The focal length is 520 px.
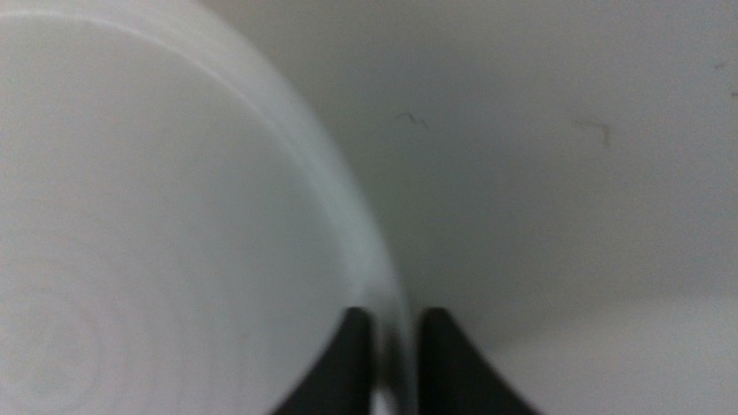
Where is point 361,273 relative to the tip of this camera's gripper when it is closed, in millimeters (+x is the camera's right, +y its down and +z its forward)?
(-7, -17, 1)

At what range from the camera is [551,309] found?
0.385 ft

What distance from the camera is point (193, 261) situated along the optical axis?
4.83 inches

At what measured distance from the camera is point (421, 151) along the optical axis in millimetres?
120

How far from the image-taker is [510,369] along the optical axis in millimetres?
119

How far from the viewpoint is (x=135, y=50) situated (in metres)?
0.123

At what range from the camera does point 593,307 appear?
0.381 feet

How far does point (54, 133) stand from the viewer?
12.6 cm

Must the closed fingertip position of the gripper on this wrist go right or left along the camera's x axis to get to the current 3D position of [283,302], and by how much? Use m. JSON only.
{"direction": "left", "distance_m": 0.026}

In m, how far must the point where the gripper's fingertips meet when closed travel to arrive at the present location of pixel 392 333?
0.004

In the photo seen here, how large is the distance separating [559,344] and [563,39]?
6.8 cm

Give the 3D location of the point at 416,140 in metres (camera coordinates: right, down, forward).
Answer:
(0.013, -0.016, 0.120)

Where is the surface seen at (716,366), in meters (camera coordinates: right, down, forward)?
(0.077, 0.034, 0.113)

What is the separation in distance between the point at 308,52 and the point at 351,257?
0.162 feet

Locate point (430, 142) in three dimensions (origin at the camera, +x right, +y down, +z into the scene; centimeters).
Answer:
(1.6, -1.6, 12.0)

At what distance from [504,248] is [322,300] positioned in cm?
4.3

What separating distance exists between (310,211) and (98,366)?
6.5 centimetres

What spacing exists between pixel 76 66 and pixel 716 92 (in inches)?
5.71

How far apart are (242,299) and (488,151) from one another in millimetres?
66

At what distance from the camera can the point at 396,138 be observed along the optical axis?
0.396 feet

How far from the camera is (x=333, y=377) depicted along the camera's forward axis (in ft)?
0.281
